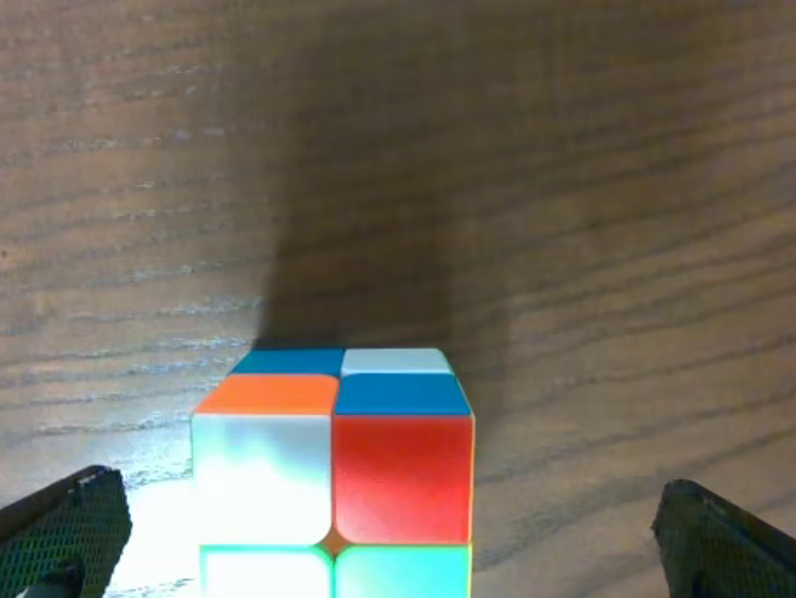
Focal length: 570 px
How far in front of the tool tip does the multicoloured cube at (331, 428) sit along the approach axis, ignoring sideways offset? roughly 9 millimetres
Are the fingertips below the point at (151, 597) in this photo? no
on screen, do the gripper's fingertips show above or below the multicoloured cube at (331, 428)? below
